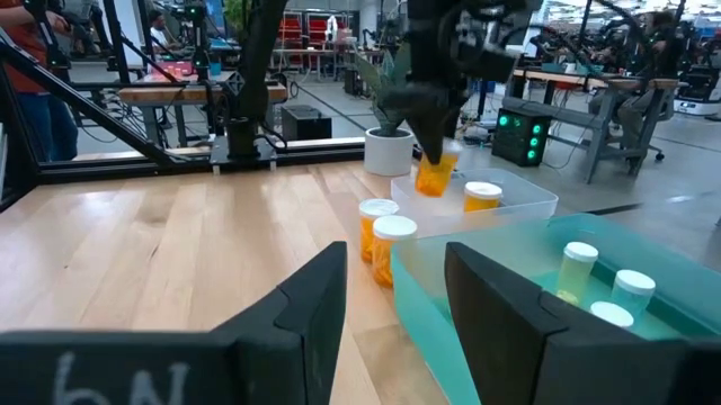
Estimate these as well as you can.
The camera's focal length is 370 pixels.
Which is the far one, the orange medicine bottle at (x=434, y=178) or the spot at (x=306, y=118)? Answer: spot at (x=306, y=118)
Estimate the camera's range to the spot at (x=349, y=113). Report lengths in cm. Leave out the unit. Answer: 416
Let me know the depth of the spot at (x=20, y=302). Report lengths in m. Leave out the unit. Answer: 0.36
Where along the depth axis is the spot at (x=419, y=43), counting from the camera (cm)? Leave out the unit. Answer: 39
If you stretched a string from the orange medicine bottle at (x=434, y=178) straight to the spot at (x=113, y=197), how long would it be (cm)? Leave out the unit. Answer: 53
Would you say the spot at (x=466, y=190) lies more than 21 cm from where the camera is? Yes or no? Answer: yes
